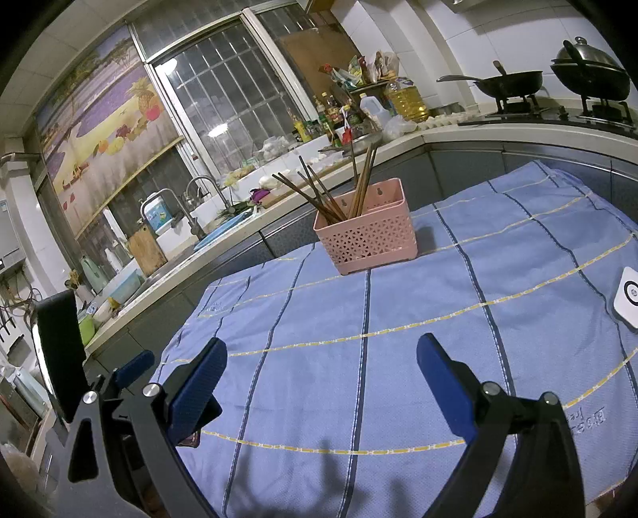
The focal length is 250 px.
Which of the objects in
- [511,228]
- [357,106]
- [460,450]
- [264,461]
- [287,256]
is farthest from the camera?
[357,106]

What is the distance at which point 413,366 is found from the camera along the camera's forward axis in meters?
0.25

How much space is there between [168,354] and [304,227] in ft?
1.97

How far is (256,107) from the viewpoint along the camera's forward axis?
4.226 ft

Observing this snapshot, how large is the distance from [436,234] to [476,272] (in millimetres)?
145

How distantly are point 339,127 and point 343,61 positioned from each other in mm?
508

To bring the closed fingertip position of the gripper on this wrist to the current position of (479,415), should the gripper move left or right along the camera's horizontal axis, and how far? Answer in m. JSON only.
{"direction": "right", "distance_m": 0.050}

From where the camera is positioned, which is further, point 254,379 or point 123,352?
point 123,352

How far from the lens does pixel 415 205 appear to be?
0.94 metres

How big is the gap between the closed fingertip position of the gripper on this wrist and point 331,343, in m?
0.22

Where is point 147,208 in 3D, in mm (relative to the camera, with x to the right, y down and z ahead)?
(-987, -366, 1105)

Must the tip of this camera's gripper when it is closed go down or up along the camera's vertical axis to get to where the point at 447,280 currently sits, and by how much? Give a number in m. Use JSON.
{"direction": "up", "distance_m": 0.025}

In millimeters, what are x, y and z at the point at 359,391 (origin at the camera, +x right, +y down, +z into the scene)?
(43, 138, 260)

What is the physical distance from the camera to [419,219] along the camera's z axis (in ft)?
1.66

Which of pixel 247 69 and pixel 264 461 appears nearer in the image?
pixel 264 461

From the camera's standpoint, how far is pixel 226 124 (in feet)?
4.17

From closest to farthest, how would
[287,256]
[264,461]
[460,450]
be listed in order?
1. [460,450]
2. [264,461]
3. [287,256]

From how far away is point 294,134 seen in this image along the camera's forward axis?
1.26 metres

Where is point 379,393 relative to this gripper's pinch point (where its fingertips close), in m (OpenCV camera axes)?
(0.063, 0.098, 0.116)

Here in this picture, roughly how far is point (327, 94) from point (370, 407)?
4.971 ft

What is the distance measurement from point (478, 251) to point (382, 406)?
0.27 meters

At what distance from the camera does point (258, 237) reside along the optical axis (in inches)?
32.77

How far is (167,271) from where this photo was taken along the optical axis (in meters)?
1.06

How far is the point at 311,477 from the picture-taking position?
0.632 feet

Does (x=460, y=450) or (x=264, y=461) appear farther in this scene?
(x=264, y=461)

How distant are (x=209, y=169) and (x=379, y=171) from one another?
100.7 cm

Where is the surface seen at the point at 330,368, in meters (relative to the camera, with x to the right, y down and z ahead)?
(0.012, 0.125, 0.303)
